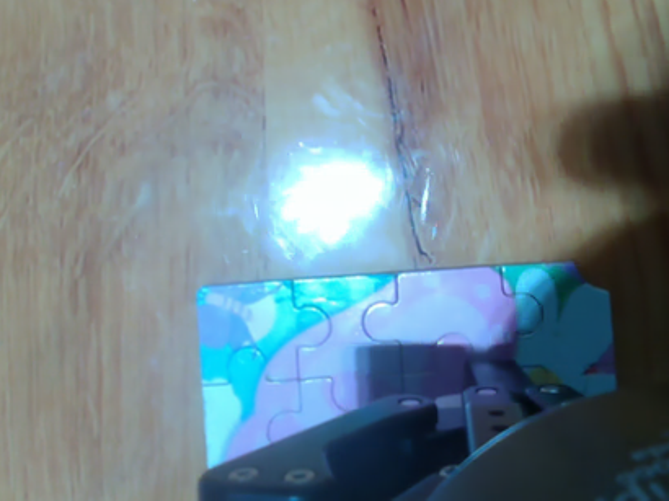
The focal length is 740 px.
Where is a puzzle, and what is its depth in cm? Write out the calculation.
Position in the image: (317, 345)
Opposite edges: (202, 376), (612, 344)
Size in the image = √((612 − 202)² + (376 − 344)²) = 411 px
True size ≈ 12.1 cm
Depth = focal length × true size / size in the image = 740 × 12.1 / 411 = 21.8 cm
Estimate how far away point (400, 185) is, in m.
0.22
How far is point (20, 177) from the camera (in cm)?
23.0
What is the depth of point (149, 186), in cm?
22.5
